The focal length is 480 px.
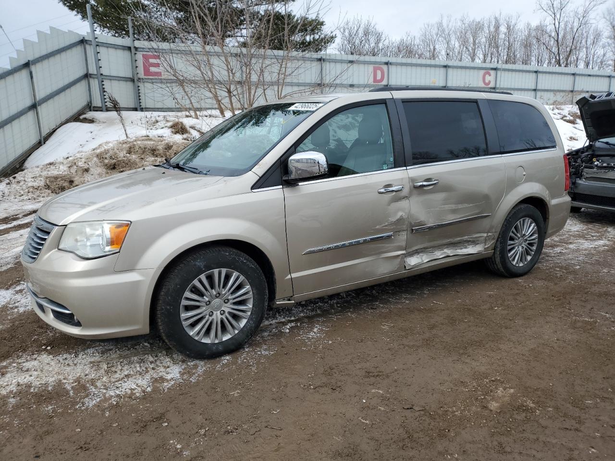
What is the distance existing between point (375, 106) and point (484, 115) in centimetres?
128

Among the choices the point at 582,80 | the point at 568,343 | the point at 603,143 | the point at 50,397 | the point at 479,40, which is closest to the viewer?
the point at 50,397

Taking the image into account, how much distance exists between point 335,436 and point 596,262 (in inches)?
176

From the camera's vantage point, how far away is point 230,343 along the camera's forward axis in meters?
3.38

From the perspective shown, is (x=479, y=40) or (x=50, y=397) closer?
(x=50, y=397)

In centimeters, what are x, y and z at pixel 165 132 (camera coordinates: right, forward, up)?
(-359, 1209, 247)

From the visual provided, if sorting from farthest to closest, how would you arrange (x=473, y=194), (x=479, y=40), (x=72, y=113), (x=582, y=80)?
(x=479, y=40)
(x=582, y=80)
(x=72, y=113)
(x=473, y=194)

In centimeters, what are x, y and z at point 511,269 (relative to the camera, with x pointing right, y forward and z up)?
(209, 492, -40)

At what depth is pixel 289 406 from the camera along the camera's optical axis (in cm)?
284

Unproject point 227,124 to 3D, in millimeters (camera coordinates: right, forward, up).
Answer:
(-740, 4441, 979)

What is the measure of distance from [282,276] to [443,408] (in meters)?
1.41

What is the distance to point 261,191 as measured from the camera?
3414 mm

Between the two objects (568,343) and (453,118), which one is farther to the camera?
(453,118)

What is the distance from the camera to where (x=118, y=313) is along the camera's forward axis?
119 inches

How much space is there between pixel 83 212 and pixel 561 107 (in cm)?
2448

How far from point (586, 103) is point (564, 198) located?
2474 millimetres

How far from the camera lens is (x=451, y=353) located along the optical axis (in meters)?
3.45

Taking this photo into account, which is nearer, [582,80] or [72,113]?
[72,113]

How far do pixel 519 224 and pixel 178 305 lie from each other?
11.4ft

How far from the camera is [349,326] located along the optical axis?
12.7 feet

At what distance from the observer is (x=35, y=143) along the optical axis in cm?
1134

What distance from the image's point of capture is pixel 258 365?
3.30m

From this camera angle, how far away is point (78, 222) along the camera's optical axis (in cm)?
306
